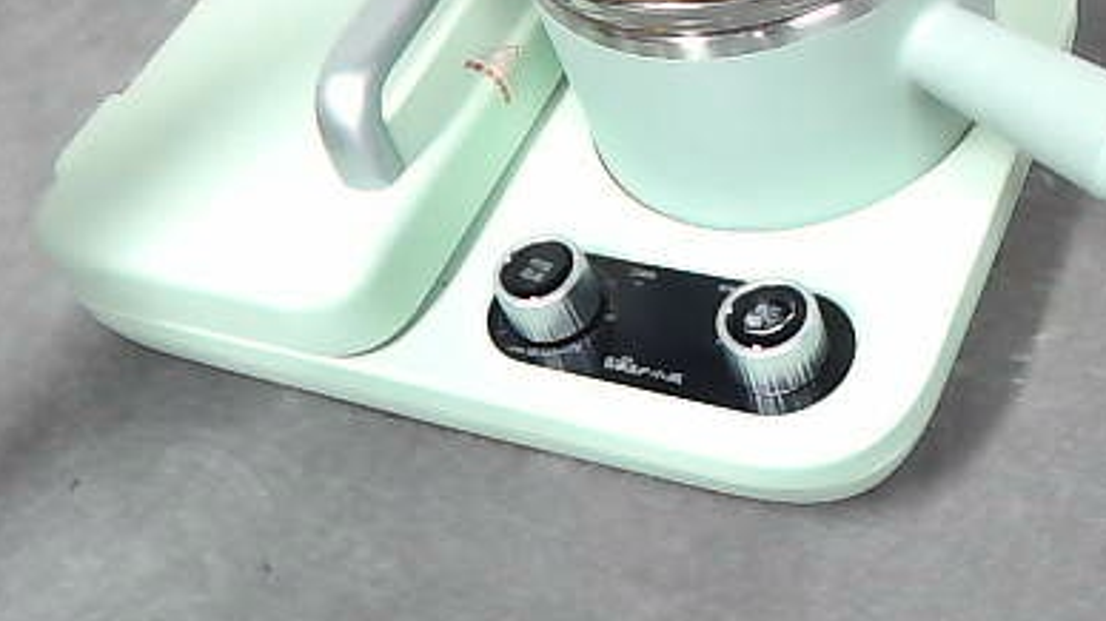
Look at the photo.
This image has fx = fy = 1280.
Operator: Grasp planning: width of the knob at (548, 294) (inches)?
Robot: 1.3 in wide.
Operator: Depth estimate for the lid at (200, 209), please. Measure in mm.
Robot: About 470 mm from the camera.
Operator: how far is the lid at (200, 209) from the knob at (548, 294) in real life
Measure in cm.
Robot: Roughly 14.3 cm.
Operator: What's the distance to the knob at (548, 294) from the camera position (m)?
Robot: Roughly 0.427 m from the viewpoint.
